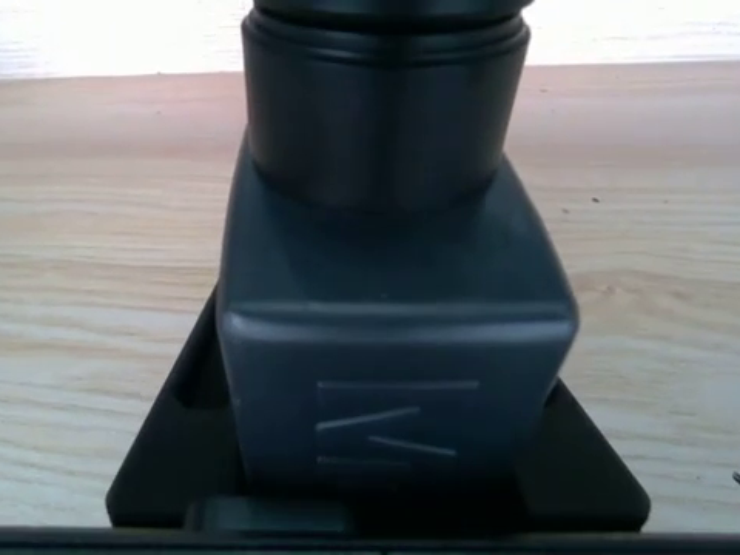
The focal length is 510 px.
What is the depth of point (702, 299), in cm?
16.7
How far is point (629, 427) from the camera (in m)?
0.14
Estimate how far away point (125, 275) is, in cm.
20.5
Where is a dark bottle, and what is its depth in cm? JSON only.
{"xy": [396, 307], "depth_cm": 5.4}
